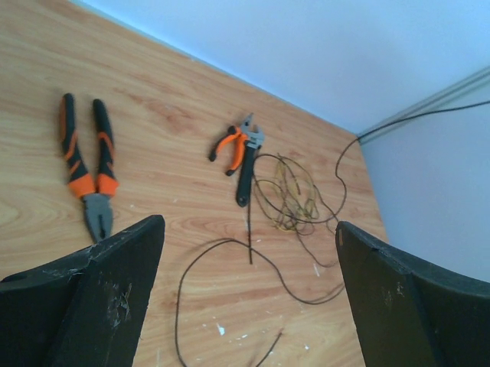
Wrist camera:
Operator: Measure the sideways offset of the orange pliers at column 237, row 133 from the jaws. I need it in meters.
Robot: 0.03 m to the left
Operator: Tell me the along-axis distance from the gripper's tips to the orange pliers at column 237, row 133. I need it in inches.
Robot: 14 in
